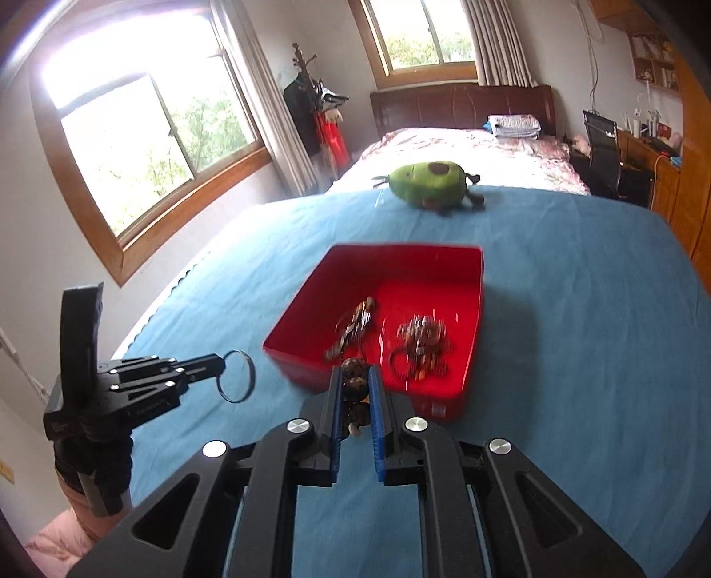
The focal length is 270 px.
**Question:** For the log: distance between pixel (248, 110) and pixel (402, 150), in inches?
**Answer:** 51.0

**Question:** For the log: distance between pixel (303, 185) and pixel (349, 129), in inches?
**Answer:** 42.1

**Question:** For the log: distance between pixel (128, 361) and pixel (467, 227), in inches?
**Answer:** 22.5

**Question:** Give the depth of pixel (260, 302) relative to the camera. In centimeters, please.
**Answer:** 51.3

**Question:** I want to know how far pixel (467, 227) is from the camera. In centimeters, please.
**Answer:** 49.6

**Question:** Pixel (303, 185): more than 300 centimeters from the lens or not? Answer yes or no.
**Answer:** No

